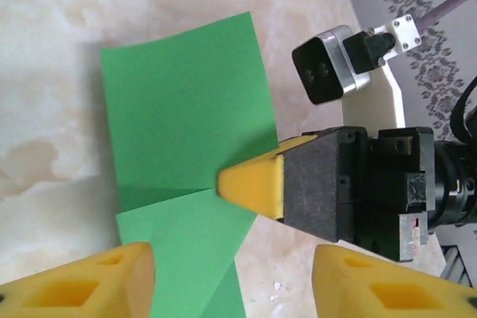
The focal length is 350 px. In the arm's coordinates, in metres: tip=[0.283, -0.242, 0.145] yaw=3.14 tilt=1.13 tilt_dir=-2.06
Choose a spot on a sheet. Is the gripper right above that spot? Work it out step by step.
Sheet: pixel (183, 109)
Going straight down, the gripper lands at: (51, 283)
Error right in the image ≈ 0.028 m
Error up in the image ≈ 0.089 m
Image right, in the arm's axes = (cos(yaw), sin(yaw)) = (cos(3.14), sin(3.14)) = (-1.000, 0.002)
Image up, in the arm's axes = (-sin(yaw), cos(yaw)) = (-0.002, -1.000)
Move = error right × image right + error up × image up = 0.028 × (-1.000, 0.002) + 0.089 × (-0.002, -1.000) = (-0.028, -0.089) m
New position = tip + move = (0.283, -0.242) + (-0.028, -0.089) = (0.255, -0.331) m
Length of the move = √((-0.028)² + (-0.089)²) = 0.093 m
Lined up (within 0.02 m)? 0.093 ≥ 0.02, so no
